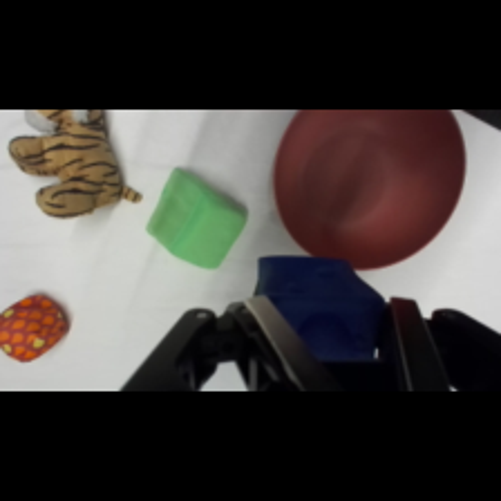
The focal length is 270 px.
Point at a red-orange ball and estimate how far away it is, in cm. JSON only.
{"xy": [32, 327], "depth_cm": 29.5}
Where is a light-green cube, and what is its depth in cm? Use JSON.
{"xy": [197, 218], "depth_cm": 26.8}
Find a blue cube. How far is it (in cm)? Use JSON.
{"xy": [314, 298], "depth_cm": 12.0}
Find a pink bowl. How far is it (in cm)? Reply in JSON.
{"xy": [372, 184], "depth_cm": 30.1}
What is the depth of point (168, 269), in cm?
32.8
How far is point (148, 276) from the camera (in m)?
0.330
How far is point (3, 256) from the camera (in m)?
0.324
